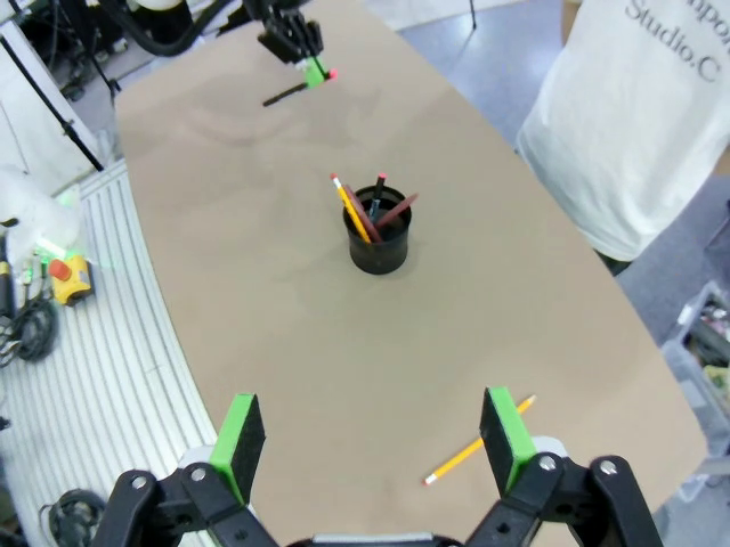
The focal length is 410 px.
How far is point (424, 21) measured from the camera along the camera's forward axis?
6.956 ft

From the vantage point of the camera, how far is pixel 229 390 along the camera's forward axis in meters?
0.524

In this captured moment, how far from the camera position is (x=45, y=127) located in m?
1.443

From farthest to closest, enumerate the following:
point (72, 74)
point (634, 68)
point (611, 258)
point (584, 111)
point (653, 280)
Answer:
point (72, 74) > point (653, 280) > point (611, 258) > point (584, 111) > point (634, 68)

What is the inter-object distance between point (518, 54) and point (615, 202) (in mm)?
1902

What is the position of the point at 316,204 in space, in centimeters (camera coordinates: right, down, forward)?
(-7.4, -12.0, 61.6)

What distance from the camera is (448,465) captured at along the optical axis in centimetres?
47.2

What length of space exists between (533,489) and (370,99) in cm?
71.4

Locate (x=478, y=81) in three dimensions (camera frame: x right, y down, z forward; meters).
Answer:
(0.587, -1.053, 1.928)

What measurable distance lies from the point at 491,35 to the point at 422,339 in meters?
2.266

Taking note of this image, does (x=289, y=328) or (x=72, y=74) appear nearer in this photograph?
(x=289, y=328)

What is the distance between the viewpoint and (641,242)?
63.8 cm

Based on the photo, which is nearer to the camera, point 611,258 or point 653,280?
point 611,258

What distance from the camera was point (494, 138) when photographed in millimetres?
647

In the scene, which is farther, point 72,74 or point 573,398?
point 72,74

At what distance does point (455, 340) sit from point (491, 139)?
0.348m

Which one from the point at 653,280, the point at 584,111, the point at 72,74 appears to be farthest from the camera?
the point at 72,74

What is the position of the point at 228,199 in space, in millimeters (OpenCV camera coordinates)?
(-218, -134, 629)

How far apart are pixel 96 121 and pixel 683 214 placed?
10.793ft

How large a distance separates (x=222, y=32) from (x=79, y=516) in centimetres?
214.2

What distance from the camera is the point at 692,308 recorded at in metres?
1.298

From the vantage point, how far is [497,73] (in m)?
1.951

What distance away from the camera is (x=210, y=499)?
0.270 feet
